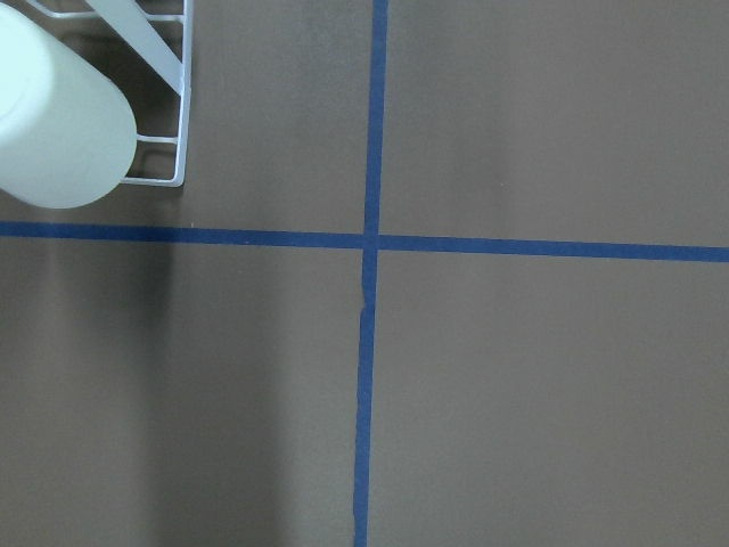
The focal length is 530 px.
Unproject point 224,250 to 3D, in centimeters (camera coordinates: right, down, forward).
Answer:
(-9.2, -1.4, 34.3)

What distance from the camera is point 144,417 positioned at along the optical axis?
0.34 m

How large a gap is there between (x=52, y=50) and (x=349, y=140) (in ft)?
0.60

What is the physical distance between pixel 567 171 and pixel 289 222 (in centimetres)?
18.8

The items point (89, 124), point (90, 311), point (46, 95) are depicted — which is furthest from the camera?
point (90, 311)

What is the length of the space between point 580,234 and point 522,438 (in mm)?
141

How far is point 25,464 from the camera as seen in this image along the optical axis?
1.108ft

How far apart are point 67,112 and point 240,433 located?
0.22 meters

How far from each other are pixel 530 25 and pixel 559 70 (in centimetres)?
3.6

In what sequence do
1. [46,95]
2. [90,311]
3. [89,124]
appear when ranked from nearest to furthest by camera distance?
[46,95] → [89,124] → [90,311]

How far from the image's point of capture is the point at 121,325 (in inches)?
13.41

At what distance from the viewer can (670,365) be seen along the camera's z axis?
0.35m

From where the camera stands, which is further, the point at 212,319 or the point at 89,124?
the point at 212,319

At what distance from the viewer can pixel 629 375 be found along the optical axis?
13.82 inches

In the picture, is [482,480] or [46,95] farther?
[482,480]

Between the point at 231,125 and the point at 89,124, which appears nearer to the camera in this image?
the point at 89,124

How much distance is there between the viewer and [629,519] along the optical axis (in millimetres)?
350

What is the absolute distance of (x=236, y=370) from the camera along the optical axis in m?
0.34

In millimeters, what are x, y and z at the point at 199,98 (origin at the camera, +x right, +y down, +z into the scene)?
(-108, -113, 343)

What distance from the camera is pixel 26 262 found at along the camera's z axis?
33.9 cm

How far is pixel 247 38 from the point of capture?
0.34 meters

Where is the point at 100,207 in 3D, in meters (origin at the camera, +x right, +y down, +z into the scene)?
(-0.172, -0.041, 0.341)

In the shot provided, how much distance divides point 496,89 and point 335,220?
13.8cm
